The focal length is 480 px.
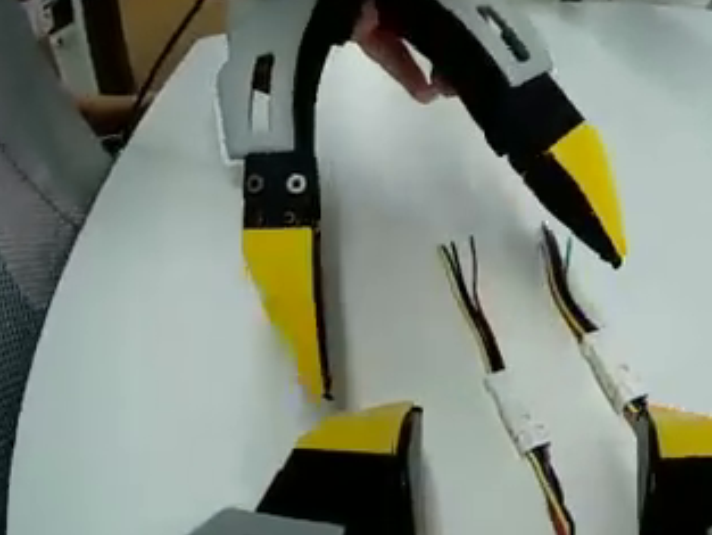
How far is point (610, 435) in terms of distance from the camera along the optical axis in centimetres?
14.1

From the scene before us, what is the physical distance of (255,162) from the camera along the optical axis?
0.457 ft

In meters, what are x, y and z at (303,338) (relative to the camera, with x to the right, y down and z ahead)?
(-0.015, 0.020, 0.136)

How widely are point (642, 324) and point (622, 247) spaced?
1.93 inches

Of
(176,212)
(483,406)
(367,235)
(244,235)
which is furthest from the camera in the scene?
(176,212)

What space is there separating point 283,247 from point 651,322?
0.146m

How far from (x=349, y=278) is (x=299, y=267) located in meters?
0.083

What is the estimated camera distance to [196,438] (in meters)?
0.170

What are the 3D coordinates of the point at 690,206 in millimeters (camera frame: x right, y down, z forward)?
(178, -30, 212)

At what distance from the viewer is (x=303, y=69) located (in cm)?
14.5

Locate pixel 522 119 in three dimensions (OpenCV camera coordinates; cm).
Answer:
(5.1, -4.7, 14.0)

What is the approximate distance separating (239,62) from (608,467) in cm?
17.7

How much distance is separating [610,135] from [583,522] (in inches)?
9.64

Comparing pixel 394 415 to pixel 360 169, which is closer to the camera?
pixel 394 415

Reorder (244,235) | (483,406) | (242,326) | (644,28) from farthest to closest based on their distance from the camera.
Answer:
(644,28)
(242,326)
(483,406)
(244,235)

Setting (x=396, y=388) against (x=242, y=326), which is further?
(x=242, y=326)

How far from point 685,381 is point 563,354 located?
50mm

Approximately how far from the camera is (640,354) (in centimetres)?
16.0

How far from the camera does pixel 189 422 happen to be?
175 millimetres

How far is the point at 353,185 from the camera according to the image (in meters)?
0.265

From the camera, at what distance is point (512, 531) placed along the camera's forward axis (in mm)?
127

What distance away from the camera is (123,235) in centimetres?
26.5

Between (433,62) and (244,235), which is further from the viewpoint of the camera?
(433,62)
